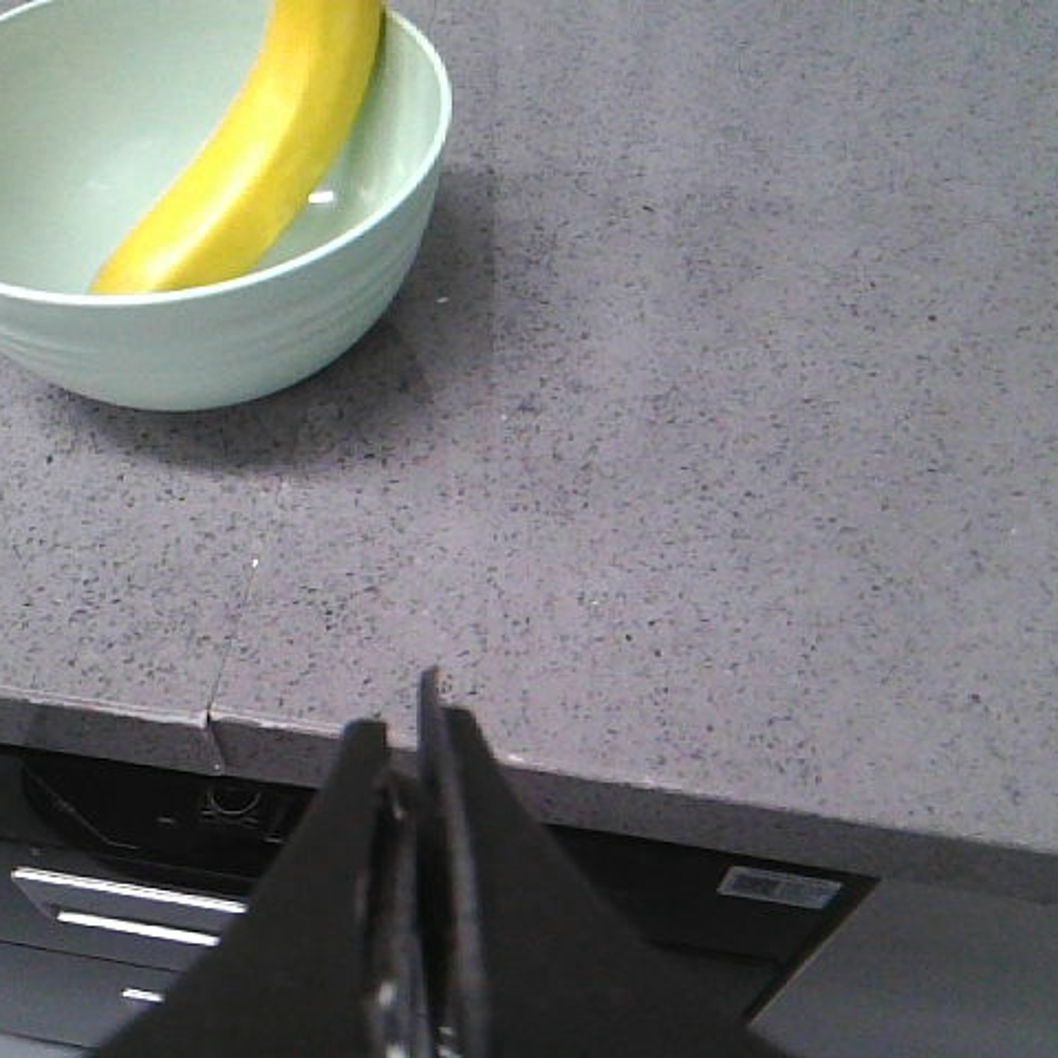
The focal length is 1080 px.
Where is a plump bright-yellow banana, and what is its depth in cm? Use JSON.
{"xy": [278, 137], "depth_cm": 40.0}
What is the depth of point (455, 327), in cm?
44.1
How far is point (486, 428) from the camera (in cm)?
40.5
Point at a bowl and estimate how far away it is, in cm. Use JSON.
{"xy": [38, 133], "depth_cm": 43.7}
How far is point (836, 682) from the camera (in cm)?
33.5
